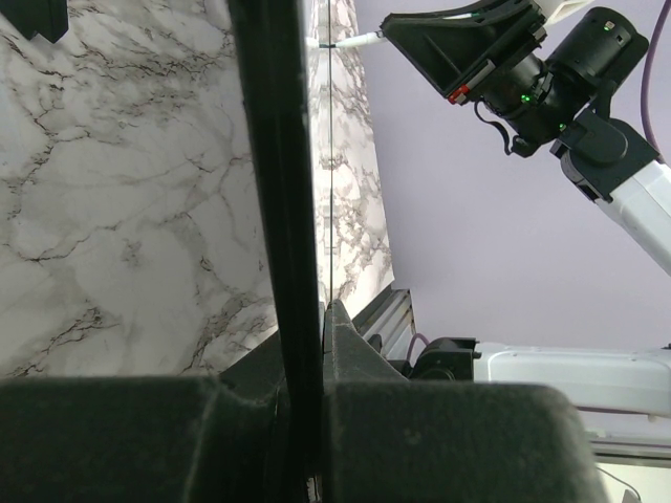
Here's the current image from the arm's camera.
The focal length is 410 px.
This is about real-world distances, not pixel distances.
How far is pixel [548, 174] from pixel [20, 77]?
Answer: roughly 696 millimeters
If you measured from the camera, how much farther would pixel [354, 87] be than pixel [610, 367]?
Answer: roughly 247 millimeters
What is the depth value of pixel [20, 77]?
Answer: roughly 184 millimeters
